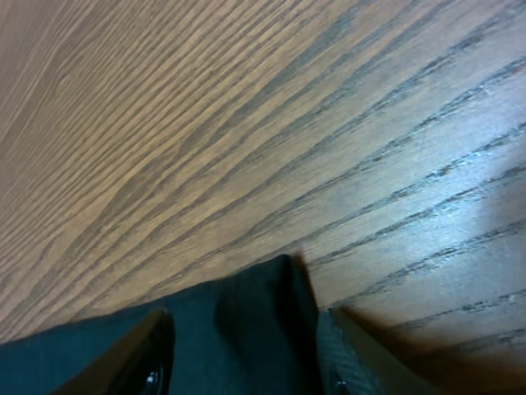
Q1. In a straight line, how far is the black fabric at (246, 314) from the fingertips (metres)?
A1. 0.02 metres

